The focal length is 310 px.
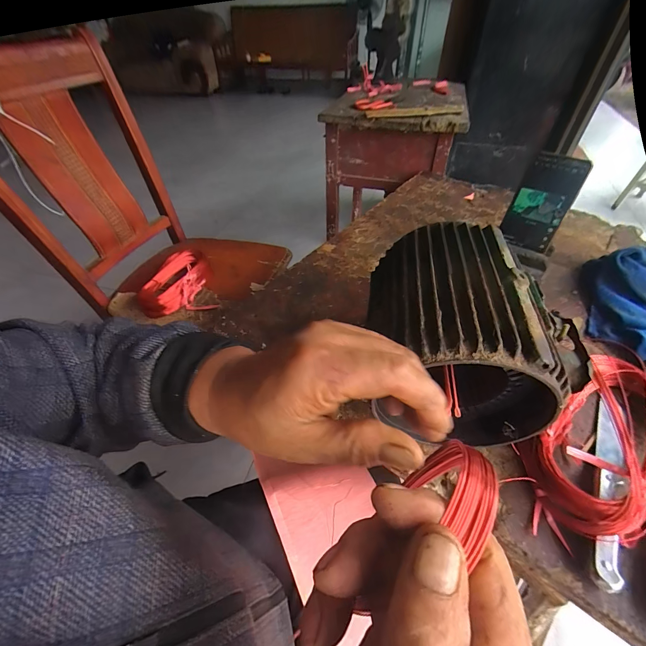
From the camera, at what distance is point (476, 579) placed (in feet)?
0.378

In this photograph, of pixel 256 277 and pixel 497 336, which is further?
pixel 256 277

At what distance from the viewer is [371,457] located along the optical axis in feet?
0.523

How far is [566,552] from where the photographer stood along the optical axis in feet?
0.973

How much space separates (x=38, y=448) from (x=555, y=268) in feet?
2.395

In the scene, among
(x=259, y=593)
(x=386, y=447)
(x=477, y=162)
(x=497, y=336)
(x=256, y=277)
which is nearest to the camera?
(x=386, y=447)

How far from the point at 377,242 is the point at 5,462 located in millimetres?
614

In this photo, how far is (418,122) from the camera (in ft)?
2.509

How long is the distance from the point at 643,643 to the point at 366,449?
32.8 centimetres

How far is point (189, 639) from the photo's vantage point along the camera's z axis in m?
0.184

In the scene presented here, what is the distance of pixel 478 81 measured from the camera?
100.2cm

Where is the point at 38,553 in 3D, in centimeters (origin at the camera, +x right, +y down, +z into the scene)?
(-14.8, 11.9, 16.2)

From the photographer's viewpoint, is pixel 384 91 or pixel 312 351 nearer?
pixel 312 351

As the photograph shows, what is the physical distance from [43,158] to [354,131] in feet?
2.424

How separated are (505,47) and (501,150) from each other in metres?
0.296

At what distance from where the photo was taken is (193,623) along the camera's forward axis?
0.191 meters

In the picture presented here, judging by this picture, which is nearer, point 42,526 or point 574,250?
point 42,526

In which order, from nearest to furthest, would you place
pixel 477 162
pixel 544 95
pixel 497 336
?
pixel 497 336, pixel 544 95, pixel 477 162

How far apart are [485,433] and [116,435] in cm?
38.3

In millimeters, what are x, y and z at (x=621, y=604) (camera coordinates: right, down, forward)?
(257, 243, 268)

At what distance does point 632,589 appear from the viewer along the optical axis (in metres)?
0.273

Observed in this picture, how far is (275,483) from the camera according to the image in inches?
18.37

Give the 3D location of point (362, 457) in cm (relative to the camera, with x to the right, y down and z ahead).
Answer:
(2.0, 6.9, 16.1)
